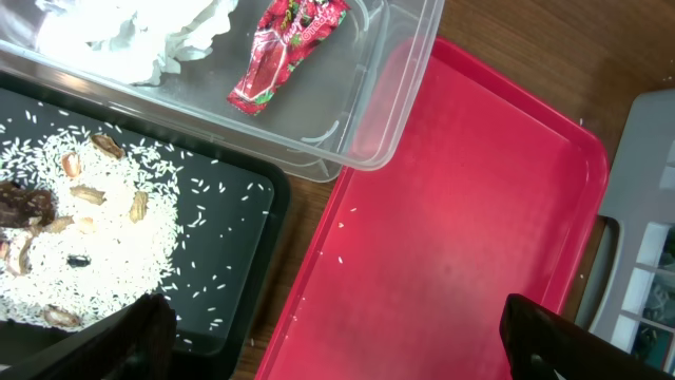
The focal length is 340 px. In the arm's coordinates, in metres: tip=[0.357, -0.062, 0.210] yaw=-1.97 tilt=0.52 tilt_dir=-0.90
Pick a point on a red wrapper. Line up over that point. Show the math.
Red wrapper: pixel (283, 53)
Where the gripper would land: (273, 227)
Offset right in the image ≈ 0.005 m
Offset up in the image ≈ 0.147 m
Image right, in the arm's axes = (cos(yaw), sin(yaw)) = (cos(-1.97), sin(-1.97)) = (-0.389, -0.921)
Image up, in the arm's axes = (-sin(yaw), cos(yaw)) = (0.921, -0.389)
Move = offset right × image right + offset up × image up = 0.005 × (-0.389, -0.921) + 0.147 × (0.921, -0.389) = (0.133, -0.062) m
Goal = tip + move = (0.357, -0.062) + (0.133, -0.062) = (0.490, -0.124) m
Distance to move = √(0.133² + (-0.062)²) = 0.147 m
Lined up before moving (within 0.02 m)? 0.147 ≥ 0.02, so no
